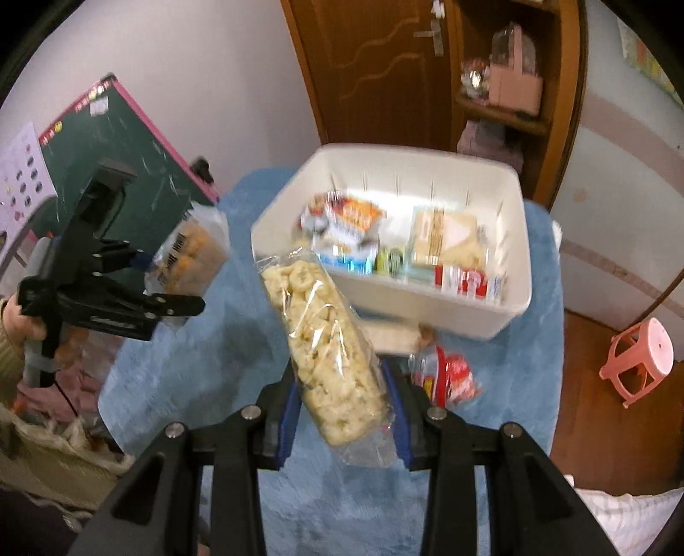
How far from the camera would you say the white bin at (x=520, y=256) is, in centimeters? 23.3 centimeters
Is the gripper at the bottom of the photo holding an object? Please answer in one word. Yes
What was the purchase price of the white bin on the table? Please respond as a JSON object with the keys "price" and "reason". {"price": null, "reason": "The purchase price cannot be determined from the photo."}
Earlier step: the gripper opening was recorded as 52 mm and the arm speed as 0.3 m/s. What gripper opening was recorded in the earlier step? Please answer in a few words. 52 mm
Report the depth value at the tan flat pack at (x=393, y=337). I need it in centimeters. 24.6 centimeters
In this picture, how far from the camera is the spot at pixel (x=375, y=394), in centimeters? 10.7 centimeters
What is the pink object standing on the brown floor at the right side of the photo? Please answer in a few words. A small stool
